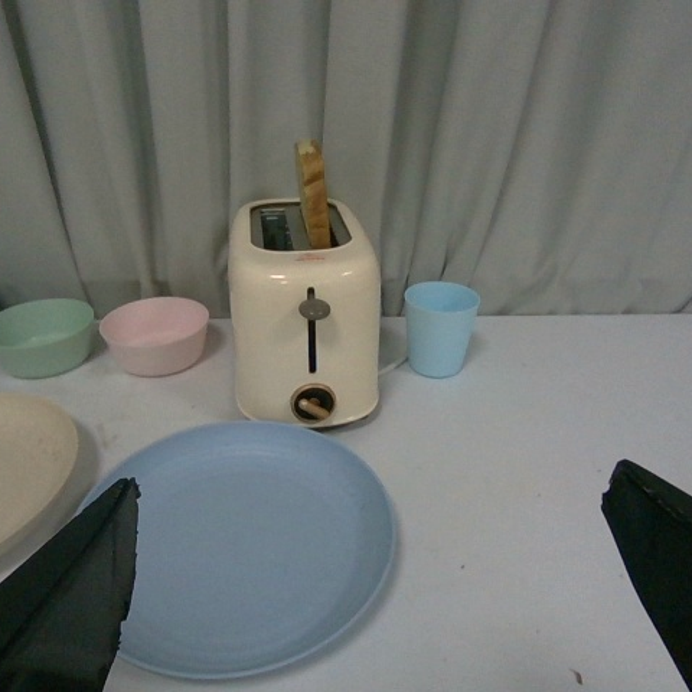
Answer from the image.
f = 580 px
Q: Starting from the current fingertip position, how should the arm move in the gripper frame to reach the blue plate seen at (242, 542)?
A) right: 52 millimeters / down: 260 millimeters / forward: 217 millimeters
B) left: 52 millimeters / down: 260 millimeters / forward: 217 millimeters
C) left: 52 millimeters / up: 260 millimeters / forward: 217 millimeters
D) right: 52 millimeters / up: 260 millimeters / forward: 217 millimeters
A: B) left: 52 millimeters / down: 260 millimeters / forward: 217 millimeters
